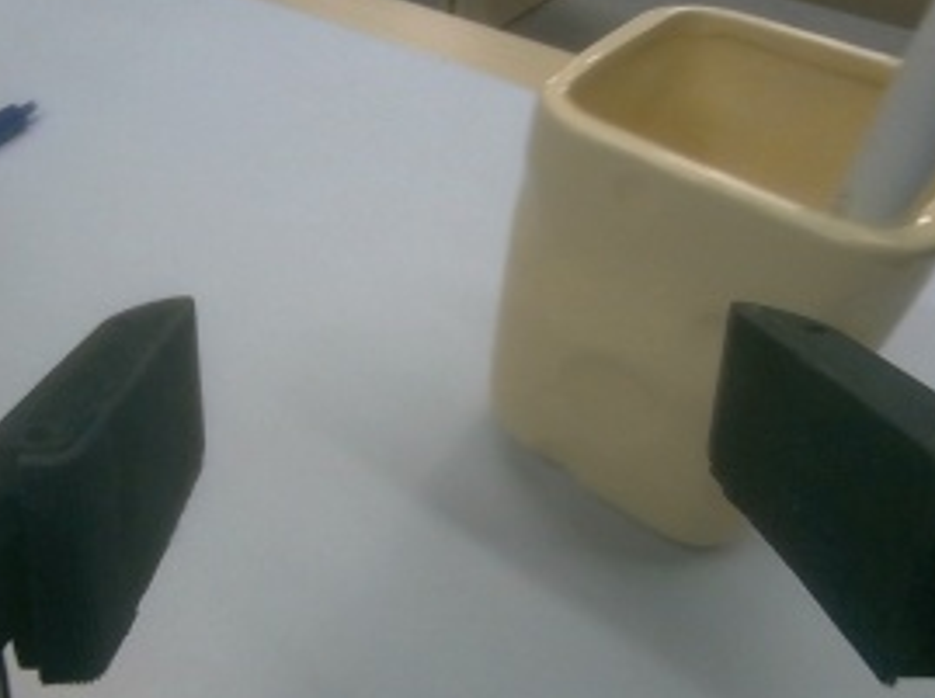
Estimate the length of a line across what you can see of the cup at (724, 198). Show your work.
Physical size ≈ 12.9 cm
Edge pixels: (549, 452), (834, 41)
Size in pixels = sqrt((834 - 549)^2 + (452 - 41)^2) = 500 px
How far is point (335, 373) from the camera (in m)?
0.25
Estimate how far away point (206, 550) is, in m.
0.20
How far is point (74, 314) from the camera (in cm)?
26.5
